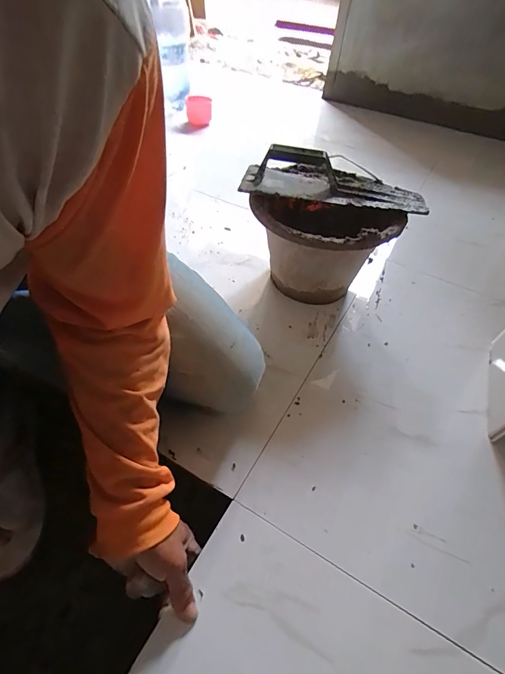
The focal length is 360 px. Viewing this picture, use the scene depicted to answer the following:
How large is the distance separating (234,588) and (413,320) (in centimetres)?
53.7

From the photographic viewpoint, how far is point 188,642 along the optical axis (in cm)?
33.3

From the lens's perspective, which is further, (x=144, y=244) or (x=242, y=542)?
(x=242, y=542)

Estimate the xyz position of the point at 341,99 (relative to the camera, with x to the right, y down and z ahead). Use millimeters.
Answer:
(457, -1225, 1851)

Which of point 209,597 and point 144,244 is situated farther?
point 209,597

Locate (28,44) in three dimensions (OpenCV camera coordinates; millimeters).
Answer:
(-76, -100, 122)

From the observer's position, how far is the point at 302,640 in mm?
340

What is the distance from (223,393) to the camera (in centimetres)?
42.2

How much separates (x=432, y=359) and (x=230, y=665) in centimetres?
51.0

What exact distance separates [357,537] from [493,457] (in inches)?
9.23

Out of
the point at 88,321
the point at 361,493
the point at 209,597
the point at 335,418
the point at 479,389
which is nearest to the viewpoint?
the point at 88,321

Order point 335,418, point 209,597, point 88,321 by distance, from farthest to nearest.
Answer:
point 335,418, point 209,597, point 88,321

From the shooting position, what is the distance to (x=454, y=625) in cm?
36.1

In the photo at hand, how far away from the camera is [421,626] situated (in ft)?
1.170

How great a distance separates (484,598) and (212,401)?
1.177 ft

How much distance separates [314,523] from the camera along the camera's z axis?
0.414 metres

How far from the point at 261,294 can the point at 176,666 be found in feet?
1.801

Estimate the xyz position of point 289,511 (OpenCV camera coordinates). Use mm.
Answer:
(43, 204, 421)

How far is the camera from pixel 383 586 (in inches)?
14.92

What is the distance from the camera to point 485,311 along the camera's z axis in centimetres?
71.7

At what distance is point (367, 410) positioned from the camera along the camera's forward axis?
1.740 ft

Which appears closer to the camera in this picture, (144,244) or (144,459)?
(144,244)

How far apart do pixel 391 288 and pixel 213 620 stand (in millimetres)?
622
